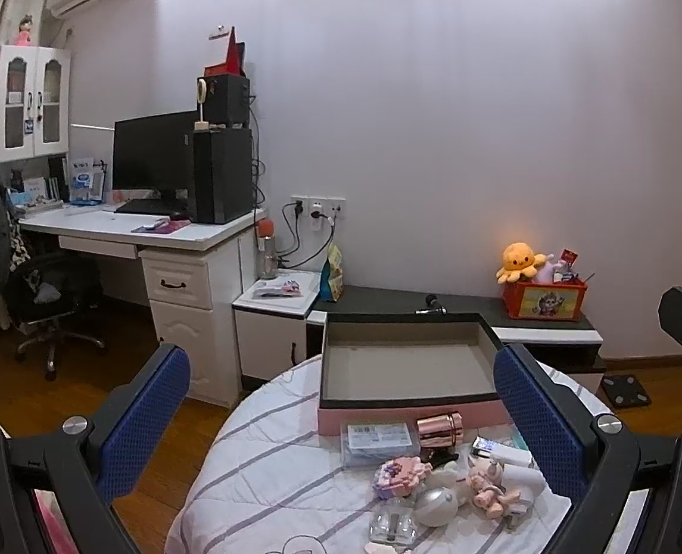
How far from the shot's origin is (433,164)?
1440 mm

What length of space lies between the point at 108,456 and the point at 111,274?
7.979 feet

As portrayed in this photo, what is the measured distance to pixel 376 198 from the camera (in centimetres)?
153.6

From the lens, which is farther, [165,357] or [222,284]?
[222,284]

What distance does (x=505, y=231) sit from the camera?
1471 mm

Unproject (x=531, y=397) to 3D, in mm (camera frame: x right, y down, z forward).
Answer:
(50, 33, 84)

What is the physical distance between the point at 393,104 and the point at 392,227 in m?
0.525

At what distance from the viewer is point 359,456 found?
384mm

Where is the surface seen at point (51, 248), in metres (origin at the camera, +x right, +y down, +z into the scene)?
(-1.440, -0.099, 1.408)

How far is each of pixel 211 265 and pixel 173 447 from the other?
0.715 m

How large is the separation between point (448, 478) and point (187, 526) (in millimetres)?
273

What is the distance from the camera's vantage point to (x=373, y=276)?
1.659 m

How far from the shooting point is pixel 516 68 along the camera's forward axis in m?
1.222

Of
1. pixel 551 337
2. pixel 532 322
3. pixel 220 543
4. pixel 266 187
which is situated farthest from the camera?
pixel 266 187

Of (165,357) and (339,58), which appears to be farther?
(339,58)

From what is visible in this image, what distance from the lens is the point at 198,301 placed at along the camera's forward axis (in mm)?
1250

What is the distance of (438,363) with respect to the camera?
591 millimetres

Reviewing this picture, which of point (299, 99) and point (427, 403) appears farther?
point (299, 99)

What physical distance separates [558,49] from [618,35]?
376 millimetres

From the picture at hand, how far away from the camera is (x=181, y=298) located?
1256 millimetres

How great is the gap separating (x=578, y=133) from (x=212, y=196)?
155.7 centimetres

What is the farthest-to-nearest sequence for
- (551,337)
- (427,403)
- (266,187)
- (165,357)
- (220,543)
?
(266,187)
(551,337)
(427,403)
(220,543)
(165,357)

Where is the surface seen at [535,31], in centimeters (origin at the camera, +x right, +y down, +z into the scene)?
(84.1, -101.7, 113.6)
